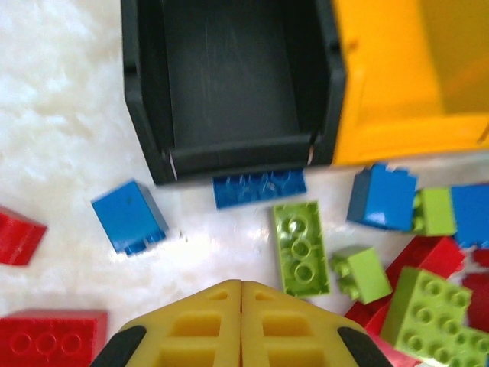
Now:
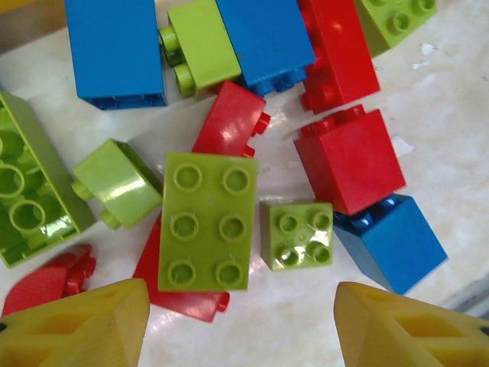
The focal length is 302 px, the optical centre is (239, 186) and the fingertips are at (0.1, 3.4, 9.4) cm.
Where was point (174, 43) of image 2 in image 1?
[417, 204]
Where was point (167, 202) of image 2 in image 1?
[416, 299]
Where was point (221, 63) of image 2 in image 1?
[446, 225]
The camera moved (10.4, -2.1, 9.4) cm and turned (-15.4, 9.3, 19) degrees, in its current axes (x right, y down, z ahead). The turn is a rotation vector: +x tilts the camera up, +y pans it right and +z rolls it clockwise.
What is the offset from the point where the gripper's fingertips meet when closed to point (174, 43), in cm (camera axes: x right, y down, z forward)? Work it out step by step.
In image 1: (417, 204)
Lens distortion: small
Without the rotation = (417, 204) rotated by (15.4, -9.3, -19) degrees = (346, 75)
Disparity in x = 346 - 174 = 172 px
Pixels from centre = 346 - 239 = 107 px
Depth = (focal length * move right - pixels from centre * move ahead) / disparity = (302 * 10.4 - 107 * 9.4) / 172 = (3140.8 - 1005.8) / 172 = 2135 / 172 = 12.4 cm
Right of the camera = (x - centre x) * depth / focal length = (174 - 239) * 12.4 / 302 = -2.7 cm
Down from the camera = (y - centre y) * depth / focal length = (43 - 186) * 12.4 / 302 = -5.9 cm
Offset = (right, down, depth) - fingertips = (-2.7, -5.9, 12.4) - (0.1, 3.4, 9.4) = (-2.8, -9.3, 3.0) cm
Between the fingers? no
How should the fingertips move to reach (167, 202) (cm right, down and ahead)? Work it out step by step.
In image 1: (416, 299)
Lens distortion: small
Without the rotation = (416, 299) rotated by (15.4, -9.3, -19) degrees = (362, 161)
Disparity in x = 362 - 167 = 195 px
Pixels from centre = 362 - 239 = 123 px
Depth = (focal length * move right - pixels from centre * move ahead) / disparity = (302 * 10.4 - 123 * 9.4) / 195 = (3140.8 - 1156.2) / 195 = 1984.6 / 195 = 10.2 cm
Right of the camera = (x - centre x) * depth / focal length = (167 - 239) * 10.2 / 302 = -2.4 cm
Down from the camera = (y - centre y) * depth / focal length = (202 - 186) * 10.2 / 302 = 0.5 cm
Offset = (right, down, depth) - fingertips = (-2.4, 0.5, 10.2) - (0.1, 3.4, 9.4) = (-2.5, -2.9, 0.8) cm
Between the fingers? no
